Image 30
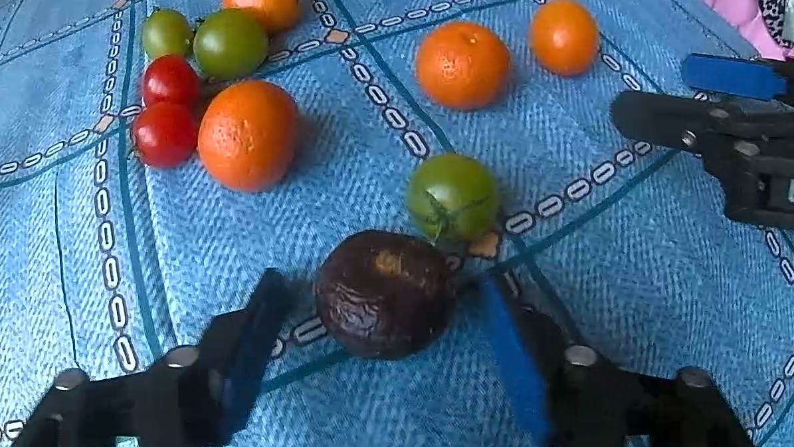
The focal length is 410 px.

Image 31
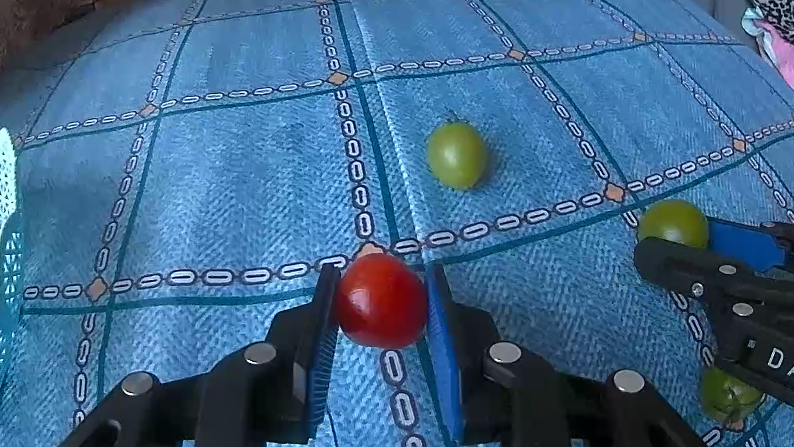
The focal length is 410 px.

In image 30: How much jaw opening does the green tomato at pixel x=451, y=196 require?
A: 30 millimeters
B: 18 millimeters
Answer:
A
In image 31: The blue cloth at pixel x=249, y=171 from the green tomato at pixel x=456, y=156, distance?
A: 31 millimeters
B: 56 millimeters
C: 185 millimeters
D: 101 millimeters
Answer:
D
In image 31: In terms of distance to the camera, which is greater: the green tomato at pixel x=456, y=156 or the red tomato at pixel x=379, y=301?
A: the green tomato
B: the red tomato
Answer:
A
